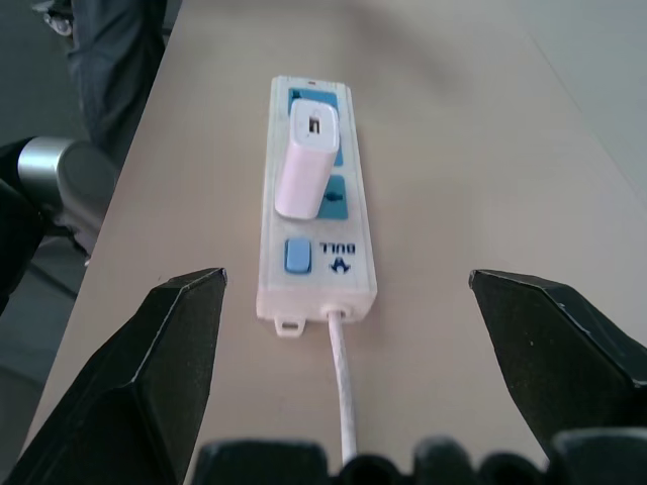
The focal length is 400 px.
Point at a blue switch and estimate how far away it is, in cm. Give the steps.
Position in the image: (297, 247)
Opposite edges: (285, 256), (310, 256)
Span in the image = 310 − 285 = 25 px
Actual span ≈ 1.2 cm
Distance from the camera = focal length × actual span ÷ span in the image = 400 × 1.2 ÷ 25 = 19.2 cm
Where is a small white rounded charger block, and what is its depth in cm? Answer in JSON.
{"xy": [313, 146], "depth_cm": 16.9}
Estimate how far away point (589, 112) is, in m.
0.40
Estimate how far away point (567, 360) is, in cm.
6.7
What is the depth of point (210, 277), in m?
0.09
